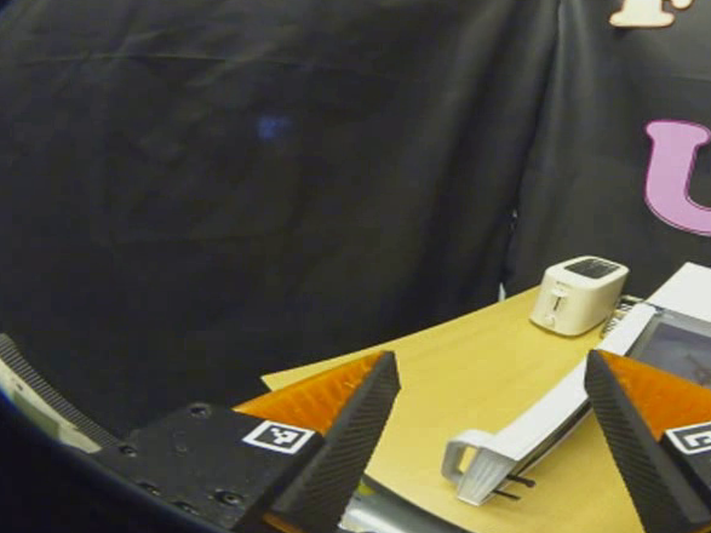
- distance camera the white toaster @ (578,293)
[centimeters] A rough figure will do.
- From where the picture was taken, the white toaster @ (578,293) is about 64 centimeters away.
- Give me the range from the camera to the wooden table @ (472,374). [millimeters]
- The range from the camera to the wooden table @ (472,374) is 616 millimeters.
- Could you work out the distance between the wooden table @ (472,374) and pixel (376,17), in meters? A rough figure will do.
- The 3D distance between the wooden table @ (472,374) and pixel (376,17) comes to 0.78 meters.
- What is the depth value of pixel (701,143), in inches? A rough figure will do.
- Pixel (701,143) is at a depth of 20 inches.
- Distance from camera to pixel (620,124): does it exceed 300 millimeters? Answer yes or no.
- yes
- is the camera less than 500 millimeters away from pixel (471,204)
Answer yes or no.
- no
